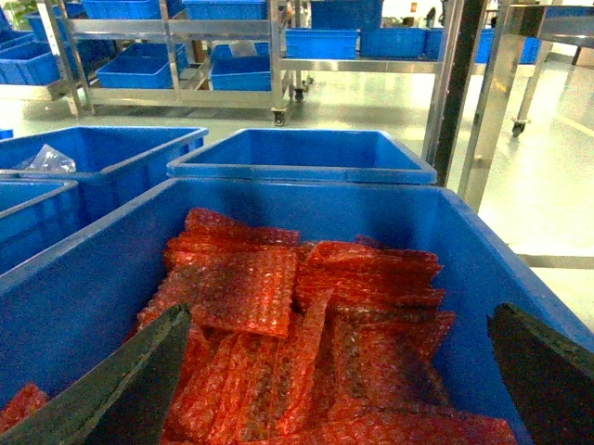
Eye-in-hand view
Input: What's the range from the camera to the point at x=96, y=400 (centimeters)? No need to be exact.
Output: The point at x=96, y=400 sits about 7 centimeters away.
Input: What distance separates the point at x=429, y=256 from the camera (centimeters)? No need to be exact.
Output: It's 39 centimeters away.
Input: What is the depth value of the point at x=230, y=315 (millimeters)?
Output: 325 millimeters, roughly.
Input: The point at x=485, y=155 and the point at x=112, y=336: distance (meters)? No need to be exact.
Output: ~0.69 meters
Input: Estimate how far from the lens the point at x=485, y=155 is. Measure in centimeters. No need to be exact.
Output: The camera is 71 centimeters from the point at x=485, y=155.
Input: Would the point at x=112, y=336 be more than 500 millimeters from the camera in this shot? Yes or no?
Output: No.
